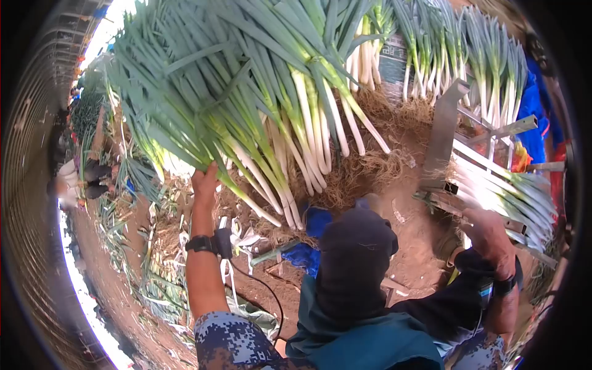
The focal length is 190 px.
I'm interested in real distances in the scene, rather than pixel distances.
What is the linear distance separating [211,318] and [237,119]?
0.53 meters

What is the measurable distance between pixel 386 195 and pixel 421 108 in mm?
377

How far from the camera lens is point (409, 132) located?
0.61 meters

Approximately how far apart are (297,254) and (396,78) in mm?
862

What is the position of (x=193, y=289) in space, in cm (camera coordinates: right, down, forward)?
(-18.7, 20.2, 29.7)

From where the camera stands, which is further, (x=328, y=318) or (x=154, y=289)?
(x=154, y=289)

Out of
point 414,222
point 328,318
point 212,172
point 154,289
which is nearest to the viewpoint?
point 328,318

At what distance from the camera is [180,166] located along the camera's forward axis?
929 mm

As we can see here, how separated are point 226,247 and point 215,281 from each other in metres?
0.08

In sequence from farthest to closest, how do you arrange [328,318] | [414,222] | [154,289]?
[154,289]
[414,222]
[328,318]

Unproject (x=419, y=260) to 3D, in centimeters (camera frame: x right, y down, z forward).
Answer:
(53.0, 30.1, 59.8)

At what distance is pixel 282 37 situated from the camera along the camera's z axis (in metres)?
0.40

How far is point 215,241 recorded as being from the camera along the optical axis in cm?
39.0

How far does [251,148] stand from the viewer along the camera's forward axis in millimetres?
607

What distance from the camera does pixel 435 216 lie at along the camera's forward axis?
0.57 meters

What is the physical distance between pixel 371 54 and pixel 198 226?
82.8 cm

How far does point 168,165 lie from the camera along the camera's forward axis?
3.156 ft

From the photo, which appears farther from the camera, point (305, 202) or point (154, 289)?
point (154, 289)

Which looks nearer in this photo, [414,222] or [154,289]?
[414,222]

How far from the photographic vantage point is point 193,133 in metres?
0.42

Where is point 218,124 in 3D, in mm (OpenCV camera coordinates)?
(-224, -195, 548)

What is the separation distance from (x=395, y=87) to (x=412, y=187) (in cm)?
41.3

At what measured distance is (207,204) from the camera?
1.382 ft
